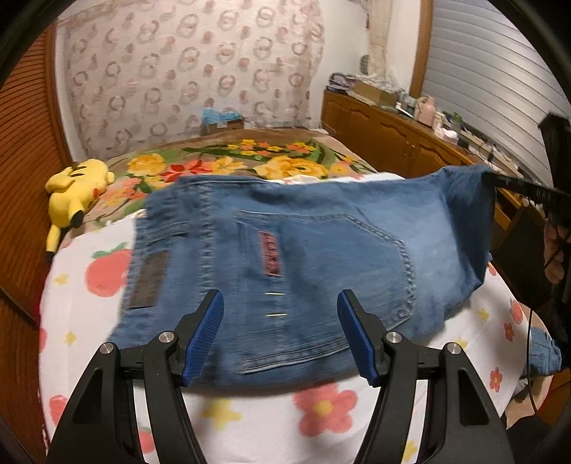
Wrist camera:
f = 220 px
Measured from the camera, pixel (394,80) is 1.317 m away.
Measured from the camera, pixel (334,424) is 0.123 m away.
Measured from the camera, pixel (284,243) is 0.198 m away.
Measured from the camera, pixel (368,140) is 1.434 m away.
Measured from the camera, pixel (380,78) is 1.339 m away.
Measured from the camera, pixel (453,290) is 0.164 m away.
